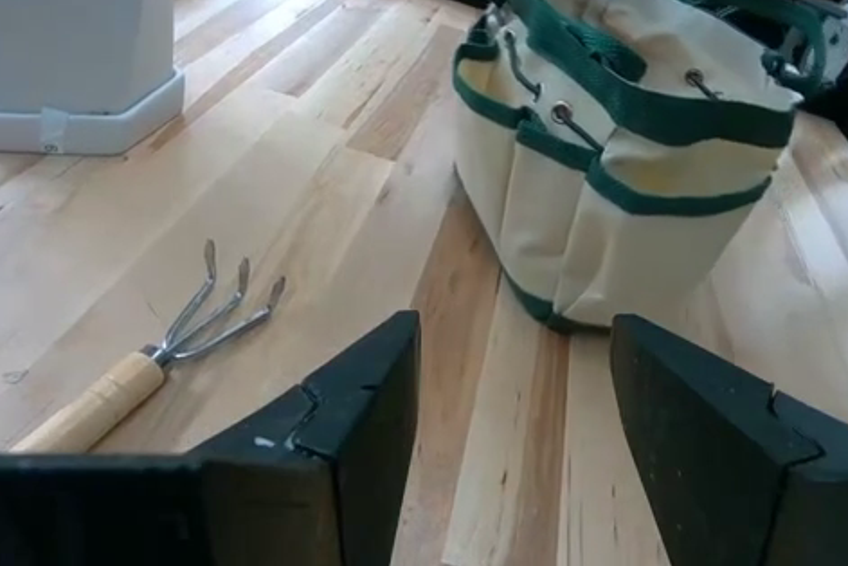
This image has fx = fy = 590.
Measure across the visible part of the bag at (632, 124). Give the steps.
Real size ≈ 15.6 cm
Endpoints: (457, 128), (793, 121)
Size in pixels = √((793 - 457)² + (128 - 121)²) = 336 px
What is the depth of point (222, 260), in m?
0.292
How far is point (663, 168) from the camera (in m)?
0.237
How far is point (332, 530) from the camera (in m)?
0.060
